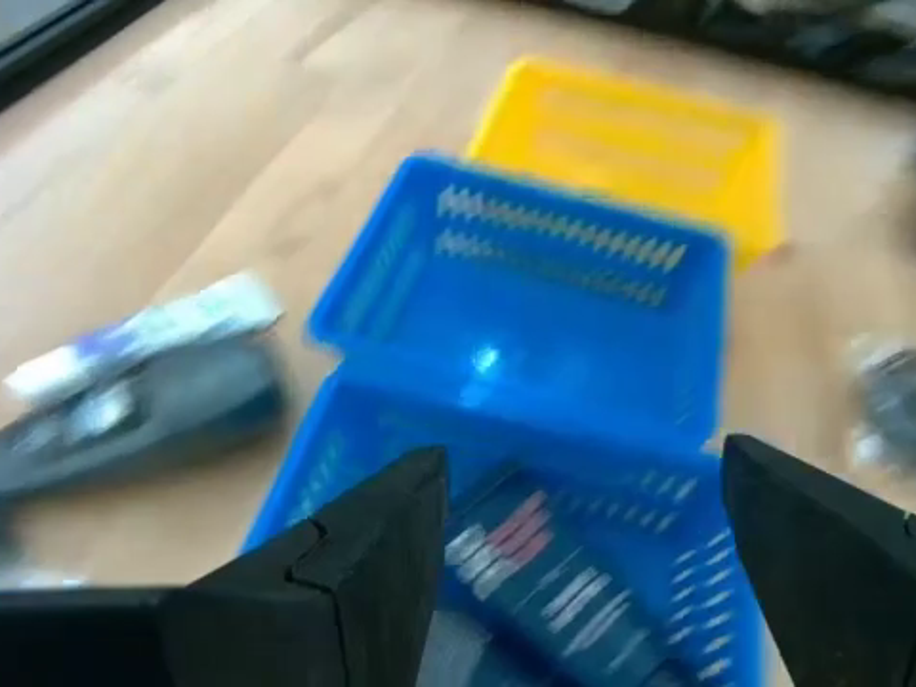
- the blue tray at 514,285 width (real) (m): 0.15
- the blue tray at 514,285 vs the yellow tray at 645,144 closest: blue tray
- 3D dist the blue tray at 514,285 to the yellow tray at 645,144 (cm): 13
